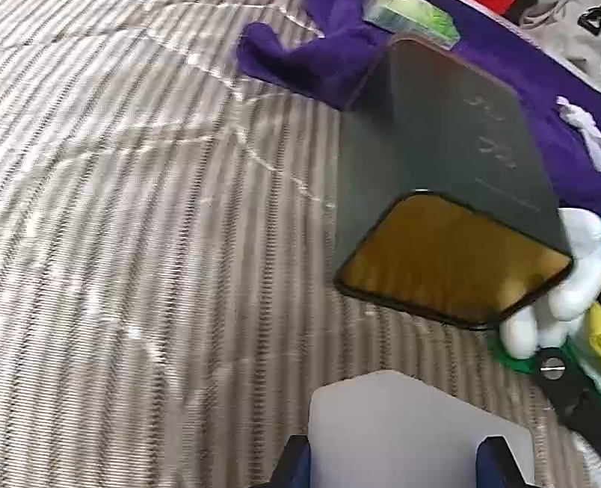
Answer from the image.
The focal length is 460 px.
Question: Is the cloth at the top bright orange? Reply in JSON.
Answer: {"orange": false, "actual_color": "purple"}

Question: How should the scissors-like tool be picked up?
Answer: By the handle, away from the blade.

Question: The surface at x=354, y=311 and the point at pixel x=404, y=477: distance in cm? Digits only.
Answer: 8.5

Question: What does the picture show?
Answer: A dark box-shaped container with a yellowish end lies on a striped, ribbed cloth, with purple fabric and assorted small items behind and beside it, and a white object at the gripper.

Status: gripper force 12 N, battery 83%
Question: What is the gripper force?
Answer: The gripper force is 12 N.

